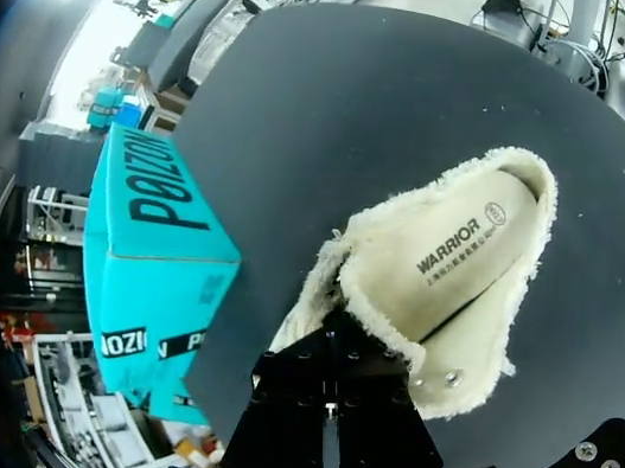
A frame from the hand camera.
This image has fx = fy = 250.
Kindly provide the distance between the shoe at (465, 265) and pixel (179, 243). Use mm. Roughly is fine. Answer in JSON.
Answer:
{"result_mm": 244}
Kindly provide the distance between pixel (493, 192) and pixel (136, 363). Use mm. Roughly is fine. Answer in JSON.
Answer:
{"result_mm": 420}
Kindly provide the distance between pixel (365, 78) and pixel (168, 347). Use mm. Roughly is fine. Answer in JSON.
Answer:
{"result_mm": 407}
